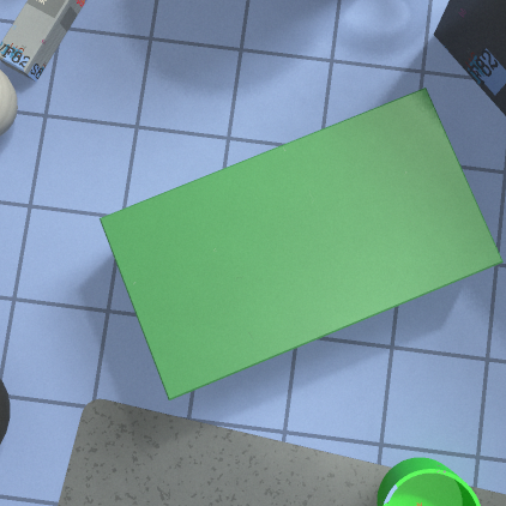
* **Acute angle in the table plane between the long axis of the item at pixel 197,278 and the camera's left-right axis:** 22°
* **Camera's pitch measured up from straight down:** 8°
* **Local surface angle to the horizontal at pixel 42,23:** 1°
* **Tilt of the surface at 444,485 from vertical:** 90°
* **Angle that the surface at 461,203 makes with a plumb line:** 90°
